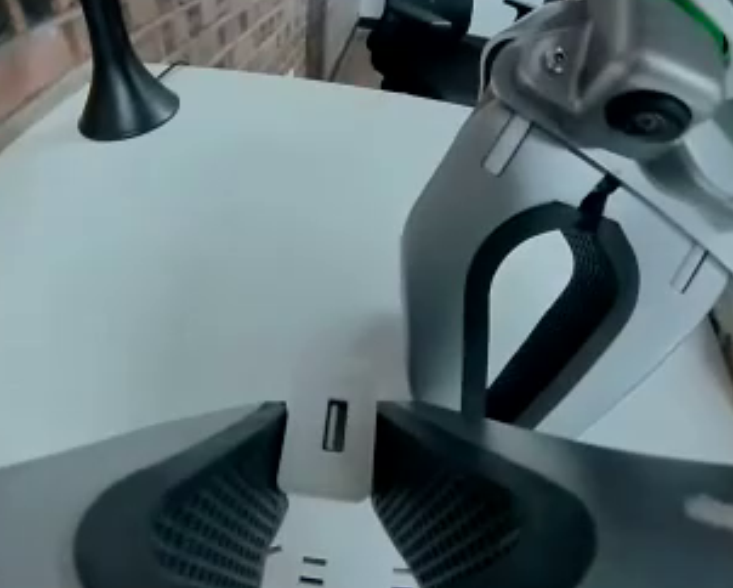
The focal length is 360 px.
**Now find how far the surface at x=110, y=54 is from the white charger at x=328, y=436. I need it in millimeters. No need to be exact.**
311

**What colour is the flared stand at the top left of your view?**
Black.

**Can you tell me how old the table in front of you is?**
No, I can't tell its age.

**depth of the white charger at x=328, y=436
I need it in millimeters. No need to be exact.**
111

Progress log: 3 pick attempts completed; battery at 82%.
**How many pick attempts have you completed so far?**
I have completed 3 pick attempts.

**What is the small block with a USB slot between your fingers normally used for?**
It is normally used for charging devices through a USB cable.

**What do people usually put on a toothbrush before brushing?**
Toothpaste.

